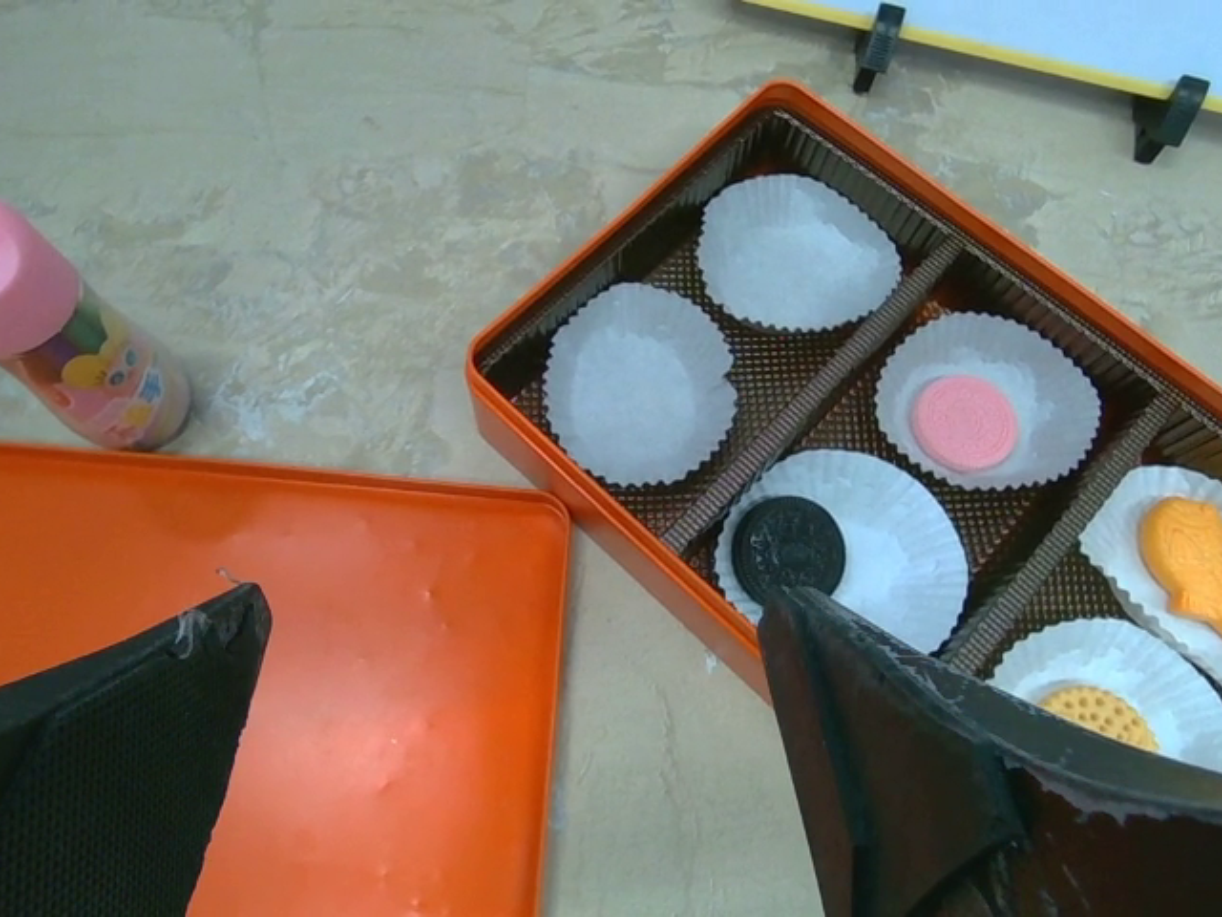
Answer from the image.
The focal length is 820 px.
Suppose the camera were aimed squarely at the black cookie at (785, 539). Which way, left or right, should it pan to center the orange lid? Left
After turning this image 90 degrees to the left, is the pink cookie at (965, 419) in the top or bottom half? Top
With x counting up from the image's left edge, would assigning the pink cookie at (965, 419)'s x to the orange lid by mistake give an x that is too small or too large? Too large
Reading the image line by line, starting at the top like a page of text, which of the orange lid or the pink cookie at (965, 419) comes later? The orange lid
